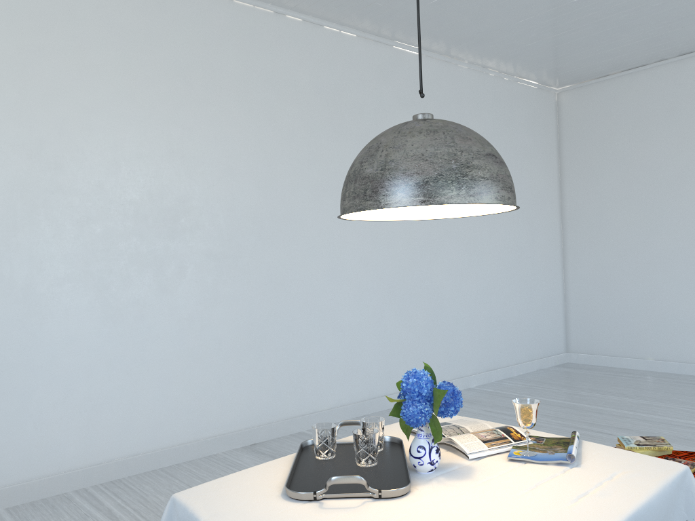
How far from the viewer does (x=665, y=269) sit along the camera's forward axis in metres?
7.13

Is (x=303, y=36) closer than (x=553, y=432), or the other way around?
(x=553, y=432)

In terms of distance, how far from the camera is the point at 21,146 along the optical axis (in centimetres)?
388

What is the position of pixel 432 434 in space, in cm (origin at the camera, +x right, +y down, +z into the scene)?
(28, 54, 200)

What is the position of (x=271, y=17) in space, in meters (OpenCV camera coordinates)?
(-0.65, -2.18, 5.15)

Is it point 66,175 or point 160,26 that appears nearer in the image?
point 66,175

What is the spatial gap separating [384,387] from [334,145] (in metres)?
2.39

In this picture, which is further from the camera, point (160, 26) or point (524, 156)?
point (524, 156)

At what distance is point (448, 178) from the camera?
68.3 inches

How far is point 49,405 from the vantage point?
395 centimetres

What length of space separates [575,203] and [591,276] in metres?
0.99

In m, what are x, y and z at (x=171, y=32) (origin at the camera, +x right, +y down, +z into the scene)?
(-1.33, -1.81, 4.56)

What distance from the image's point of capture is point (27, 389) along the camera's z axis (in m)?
3.87

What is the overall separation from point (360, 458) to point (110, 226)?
291cm

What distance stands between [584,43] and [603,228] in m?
2.41

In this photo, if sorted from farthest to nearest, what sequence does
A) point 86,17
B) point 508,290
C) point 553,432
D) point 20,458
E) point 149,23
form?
point 508,290, point 553,432, point 149,23, point 86,17, point 20,458

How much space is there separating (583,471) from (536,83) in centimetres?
671

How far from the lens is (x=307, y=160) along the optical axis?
5371mm

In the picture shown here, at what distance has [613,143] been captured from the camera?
24.7 feet

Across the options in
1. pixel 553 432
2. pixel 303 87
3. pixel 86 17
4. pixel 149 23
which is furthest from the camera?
pixel 303 87

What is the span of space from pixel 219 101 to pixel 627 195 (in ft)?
17.1

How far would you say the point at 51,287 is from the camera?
3979 mm

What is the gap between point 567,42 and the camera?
6.32 meters
